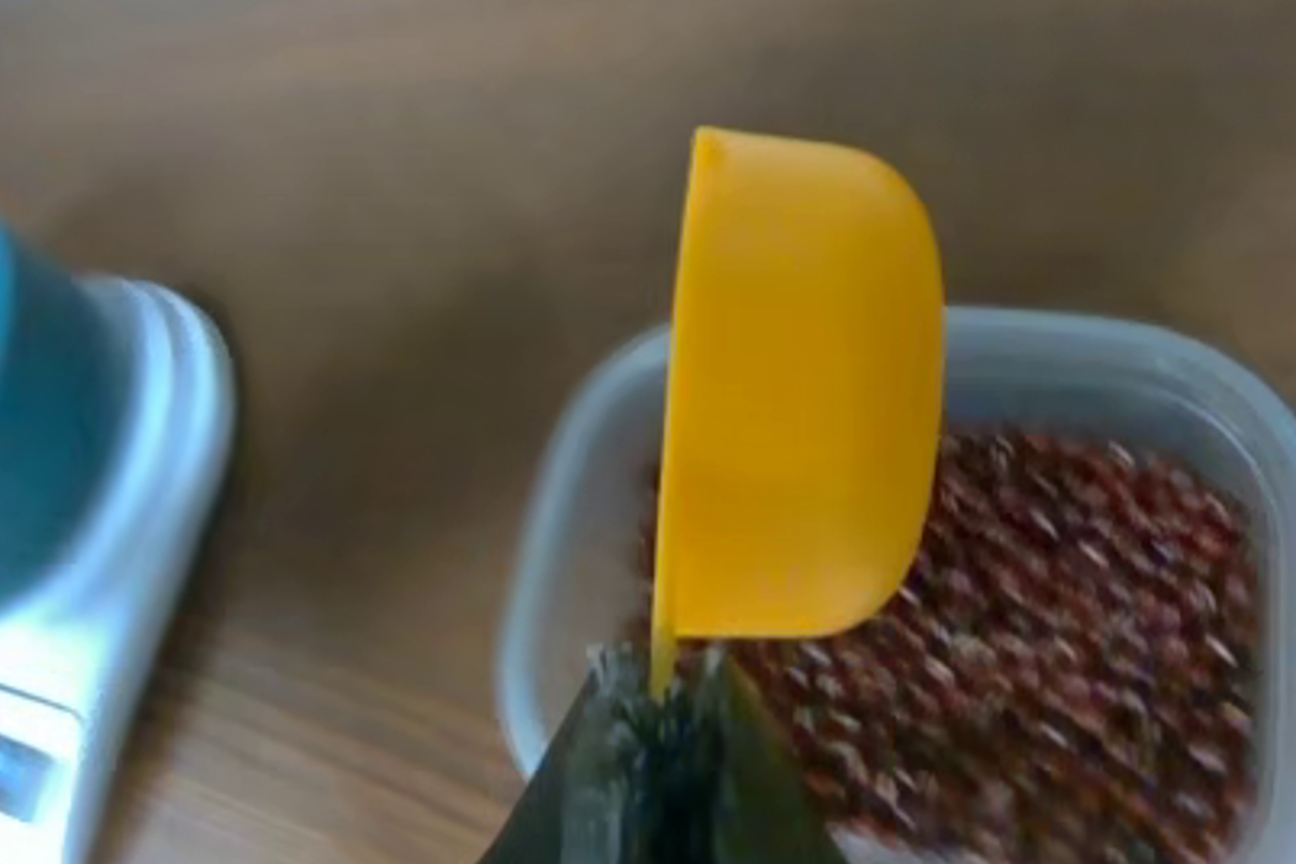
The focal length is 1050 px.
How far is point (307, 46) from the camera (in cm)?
50.9
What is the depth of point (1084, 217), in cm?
29.4
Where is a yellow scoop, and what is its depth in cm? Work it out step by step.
Pixel: (801, 433)
Edges: (785, 636), (824, 145)
Size in the image = √((824 − 785)² + (636 − 145)²) = 493 px
Real size ≈ 5.3 cm
Distance = focal length × real size / size in the image = 1050 × 5.3 / 493 = 11.3 cm
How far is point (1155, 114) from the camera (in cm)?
29.8
